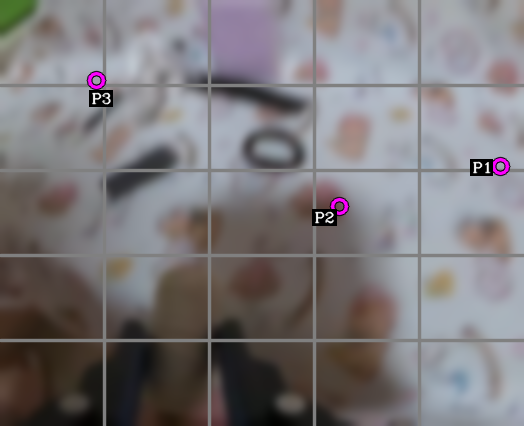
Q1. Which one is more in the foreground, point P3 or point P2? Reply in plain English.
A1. Looks like point P2.

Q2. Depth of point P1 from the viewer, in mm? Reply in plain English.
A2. 217 mm.

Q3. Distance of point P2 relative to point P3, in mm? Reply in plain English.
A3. Looks like 257 mm.

